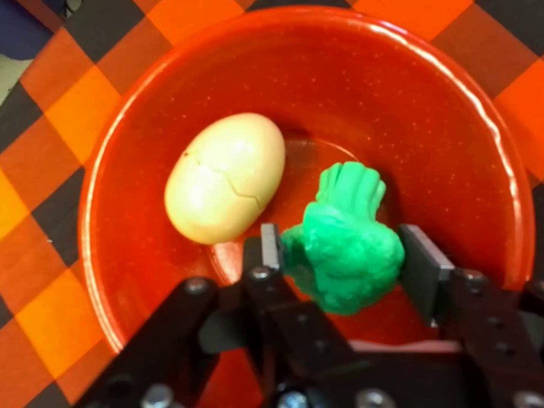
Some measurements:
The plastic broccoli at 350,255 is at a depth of 14.6 centimeters.
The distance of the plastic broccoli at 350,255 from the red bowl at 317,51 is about 7.8 centimeters.
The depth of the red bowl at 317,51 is 15.9 centimeters.
